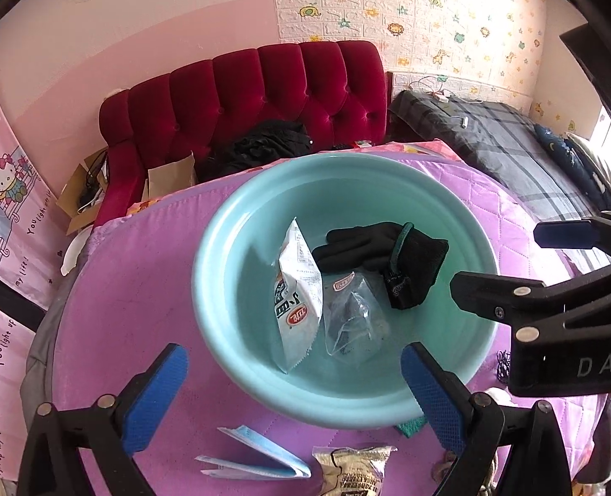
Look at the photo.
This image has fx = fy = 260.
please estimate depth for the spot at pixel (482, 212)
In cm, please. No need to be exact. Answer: 34cm
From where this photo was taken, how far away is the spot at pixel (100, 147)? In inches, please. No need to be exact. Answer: 36in
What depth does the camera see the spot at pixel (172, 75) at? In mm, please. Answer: 770mm
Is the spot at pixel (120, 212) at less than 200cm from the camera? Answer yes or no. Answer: yes
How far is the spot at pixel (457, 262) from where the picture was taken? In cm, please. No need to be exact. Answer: 23cm
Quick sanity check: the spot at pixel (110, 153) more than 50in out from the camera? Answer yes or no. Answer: no
